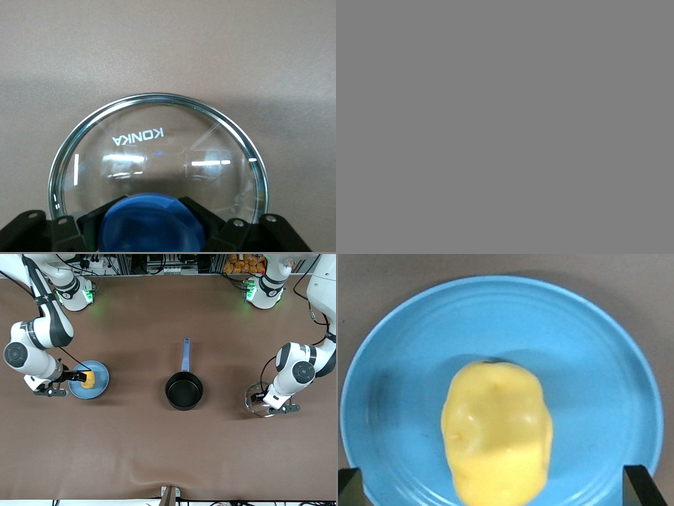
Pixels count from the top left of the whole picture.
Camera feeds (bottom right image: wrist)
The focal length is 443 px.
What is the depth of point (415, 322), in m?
0.264
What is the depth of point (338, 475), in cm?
14.3
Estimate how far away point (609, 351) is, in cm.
26.2
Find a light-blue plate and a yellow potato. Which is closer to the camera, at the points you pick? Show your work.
Light-blue plate: at (606, 373), depth ≈ 26.8 cm
Yellow potato: at (499, 435), depth ≈ 23.5 cm
Depths: 23.5 < 26.8
Closer to the camera: yellow potato
